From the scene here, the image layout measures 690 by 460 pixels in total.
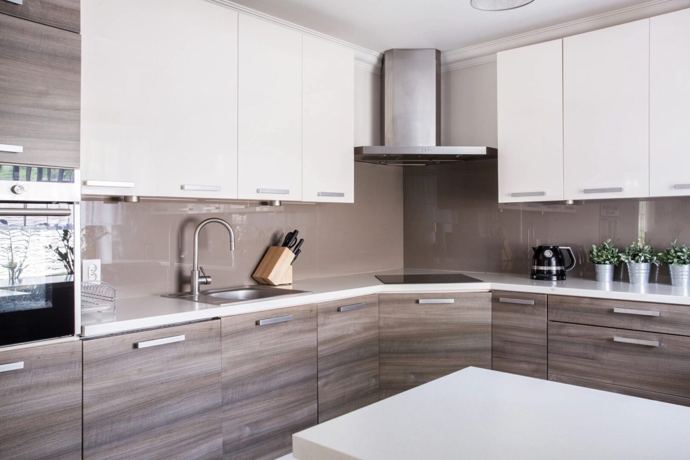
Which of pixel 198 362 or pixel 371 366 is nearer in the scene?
pixel 198 362

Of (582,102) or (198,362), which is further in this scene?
(582,102)

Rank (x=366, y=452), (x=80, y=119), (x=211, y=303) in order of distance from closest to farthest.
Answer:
1. (x=366, y=452)
2. (x=80, y=119)
3. (x=211, y=303)

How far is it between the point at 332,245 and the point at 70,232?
1995 millimetres

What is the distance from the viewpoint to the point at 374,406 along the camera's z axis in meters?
1.03

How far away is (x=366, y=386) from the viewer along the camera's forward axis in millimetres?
2912

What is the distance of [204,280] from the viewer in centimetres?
275

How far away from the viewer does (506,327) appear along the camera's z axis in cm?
293

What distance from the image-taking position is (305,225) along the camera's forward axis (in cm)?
339

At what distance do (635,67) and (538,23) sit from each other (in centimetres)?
68

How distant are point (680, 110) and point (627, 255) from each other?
32.8 inches

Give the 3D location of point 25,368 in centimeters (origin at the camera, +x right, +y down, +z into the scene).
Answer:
(-100, 43, 163)

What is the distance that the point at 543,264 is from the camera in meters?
3.14

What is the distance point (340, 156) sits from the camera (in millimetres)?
3119

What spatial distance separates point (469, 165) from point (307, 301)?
1.78 meters

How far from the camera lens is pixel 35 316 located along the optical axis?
1685 millimetres

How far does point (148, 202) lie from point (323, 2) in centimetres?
141

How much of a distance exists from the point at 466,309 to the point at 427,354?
340mm

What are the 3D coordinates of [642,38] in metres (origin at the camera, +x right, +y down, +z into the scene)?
(1.55, -0.99, 2.72)

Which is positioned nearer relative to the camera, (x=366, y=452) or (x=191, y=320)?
(x=366, y=452)

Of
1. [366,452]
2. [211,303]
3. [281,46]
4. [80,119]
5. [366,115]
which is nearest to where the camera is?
[366,452]

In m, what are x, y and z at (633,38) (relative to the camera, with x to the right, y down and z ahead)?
(1.52, -1.01, 2.75)

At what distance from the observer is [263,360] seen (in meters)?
2.36
